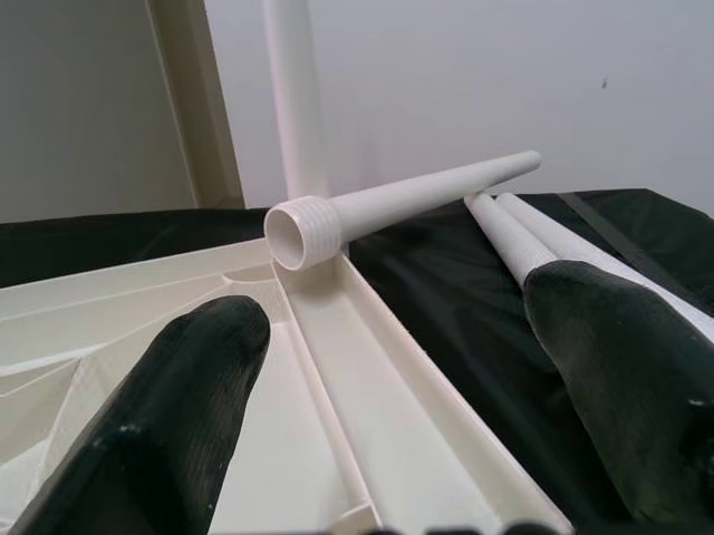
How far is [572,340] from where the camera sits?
8.3cm

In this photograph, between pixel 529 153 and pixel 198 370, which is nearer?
pixel 198 370

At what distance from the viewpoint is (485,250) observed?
39.3 centimetres

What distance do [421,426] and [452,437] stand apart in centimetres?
1.8

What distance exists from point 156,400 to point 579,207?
19.79 inches

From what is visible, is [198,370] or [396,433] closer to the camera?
[198,370]

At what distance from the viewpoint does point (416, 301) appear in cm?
31.7

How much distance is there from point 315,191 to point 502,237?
15.5 centimetres

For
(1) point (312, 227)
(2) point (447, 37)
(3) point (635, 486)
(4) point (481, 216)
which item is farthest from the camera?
(2) point (447, 37)

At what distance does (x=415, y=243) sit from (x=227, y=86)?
1.269 feet

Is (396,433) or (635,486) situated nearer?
(635,486)

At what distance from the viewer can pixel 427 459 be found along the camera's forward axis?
188mm

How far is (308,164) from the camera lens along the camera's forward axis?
12.82 inches

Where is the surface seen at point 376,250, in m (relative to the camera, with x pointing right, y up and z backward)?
(0.017, 0.011, -0.404)

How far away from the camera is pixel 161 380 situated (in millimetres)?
65

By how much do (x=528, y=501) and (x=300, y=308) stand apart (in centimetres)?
18.6

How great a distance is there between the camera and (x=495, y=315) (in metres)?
0.292

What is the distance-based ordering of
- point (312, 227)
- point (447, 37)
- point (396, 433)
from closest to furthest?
point (396, 433) → point (312, 227) → point (447, 37)

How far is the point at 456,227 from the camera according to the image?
437 mm

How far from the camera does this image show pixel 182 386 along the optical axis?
0.217 feet

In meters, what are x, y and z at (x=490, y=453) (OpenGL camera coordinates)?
(0.049, -0.070, -0.166)

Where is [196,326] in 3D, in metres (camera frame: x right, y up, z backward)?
(-0.028, -0.011, -0.079)

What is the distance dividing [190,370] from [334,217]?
9.26 inches
